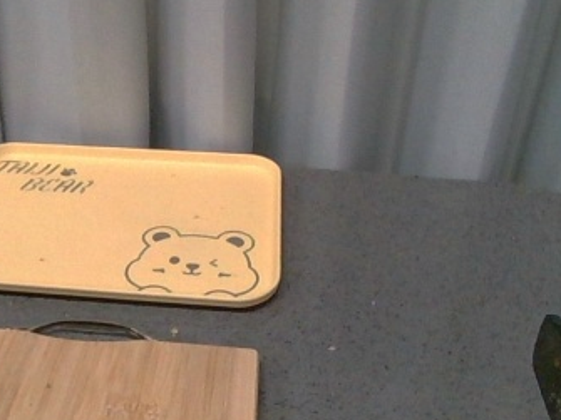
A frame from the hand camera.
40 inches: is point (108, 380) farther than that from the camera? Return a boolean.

False

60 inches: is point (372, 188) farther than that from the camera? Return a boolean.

False

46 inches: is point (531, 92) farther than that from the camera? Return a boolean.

False

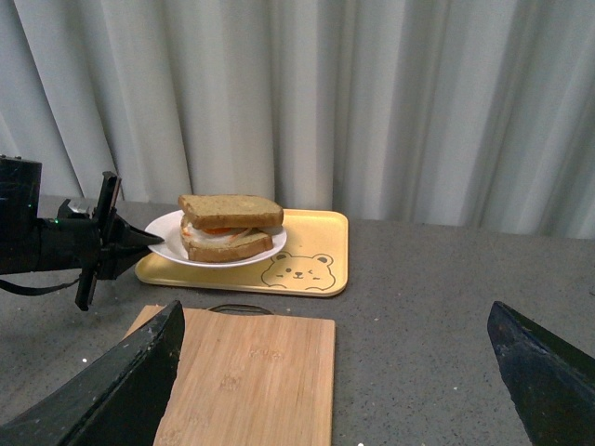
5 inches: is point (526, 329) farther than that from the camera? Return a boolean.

False

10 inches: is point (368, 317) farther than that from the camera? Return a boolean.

True

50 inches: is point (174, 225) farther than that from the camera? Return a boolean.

False

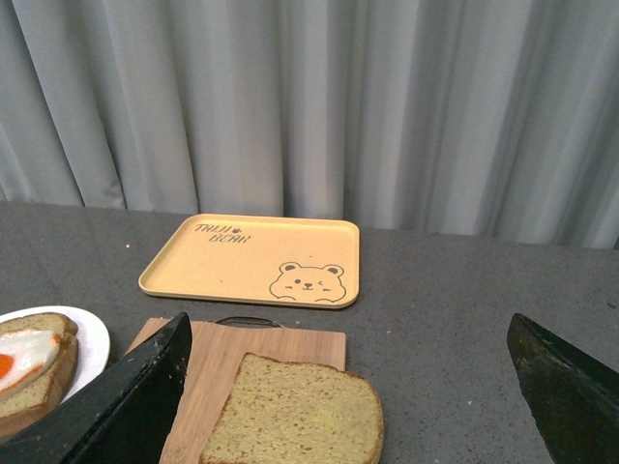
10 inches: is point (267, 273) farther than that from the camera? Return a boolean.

True

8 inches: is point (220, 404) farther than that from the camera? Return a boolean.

True

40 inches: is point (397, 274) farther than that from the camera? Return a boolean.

False

